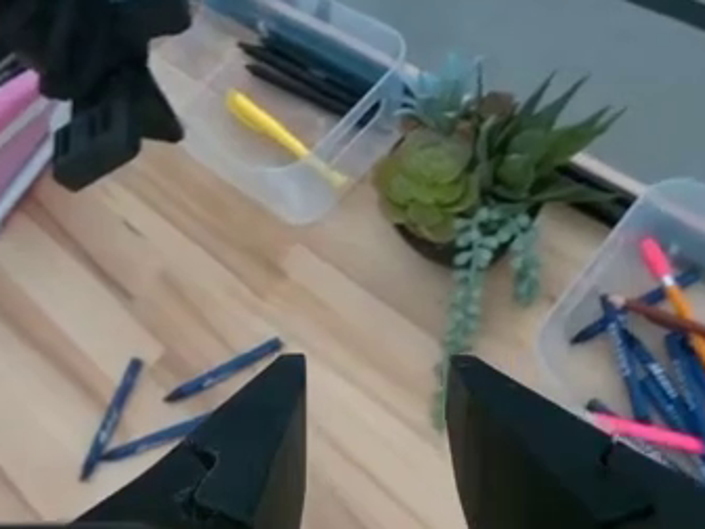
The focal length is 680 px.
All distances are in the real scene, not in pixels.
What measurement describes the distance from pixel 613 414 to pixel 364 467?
0.150 meters

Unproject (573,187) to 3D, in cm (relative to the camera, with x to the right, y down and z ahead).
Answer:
(12.4, -4.3, 39.0)

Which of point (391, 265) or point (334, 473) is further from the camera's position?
point (391, 265)

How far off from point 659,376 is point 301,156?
0.291 m

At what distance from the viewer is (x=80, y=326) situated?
0.497 meters

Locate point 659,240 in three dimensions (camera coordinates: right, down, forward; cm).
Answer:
(18.7, -1.5, 42.4)

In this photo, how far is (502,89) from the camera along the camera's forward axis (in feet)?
5.223

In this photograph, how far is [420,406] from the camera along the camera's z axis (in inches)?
16.89

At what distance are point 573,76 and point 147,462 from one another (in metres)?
1.412

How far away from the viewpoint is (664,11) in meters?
1.615

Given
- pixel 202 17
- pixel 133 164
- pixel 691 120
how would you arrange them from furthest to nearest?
pixel 691 120
pixel 202 17
pixel 133 164

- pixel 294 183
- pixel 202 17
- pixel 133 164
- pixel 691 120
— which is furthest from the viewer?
pixel 691 120

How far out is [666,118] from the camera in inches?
58.42

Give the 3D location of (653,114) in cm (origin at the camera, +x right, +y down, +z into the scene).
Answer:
(64.6, -32.3, 149.2)

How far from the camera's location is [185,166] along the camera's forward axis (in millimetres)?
548

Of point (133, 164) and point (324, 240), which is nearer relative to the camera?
point (324, 240)

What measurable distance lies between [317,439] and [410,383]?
0.069 meters

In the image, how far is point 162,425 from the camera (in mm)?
451

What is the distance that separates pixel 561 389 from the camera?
41.8cm

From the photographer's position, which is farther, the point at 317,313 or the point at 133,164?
the point at 133,164

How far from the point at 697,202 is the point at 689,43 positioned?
4.536 feet

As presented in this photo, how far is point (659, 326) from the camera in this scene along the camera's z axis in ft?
1.378

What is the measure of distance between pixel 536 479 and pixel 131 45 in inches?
15.64
